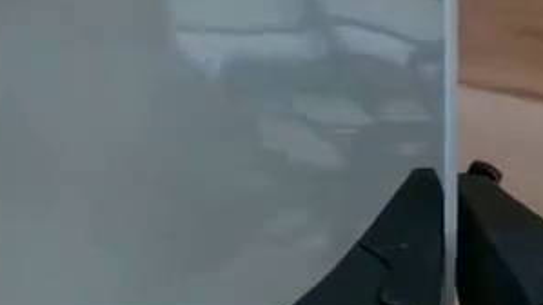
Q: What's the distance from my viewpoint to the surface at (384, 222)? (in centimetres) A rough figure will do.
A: 8 centimetres
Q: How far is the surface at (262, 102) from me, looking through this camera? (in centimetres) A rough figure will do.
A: 19 centimetres
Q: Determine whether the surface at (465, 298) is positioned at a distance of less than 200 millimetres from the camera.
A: yes
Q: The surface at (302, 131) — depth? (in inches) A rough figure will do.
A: 7 inches
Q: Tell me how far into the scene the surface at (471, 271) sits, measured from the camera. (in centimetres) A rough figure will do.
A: 8 centimetres
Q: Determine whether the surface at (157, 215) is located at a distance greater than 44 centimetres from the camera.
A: no
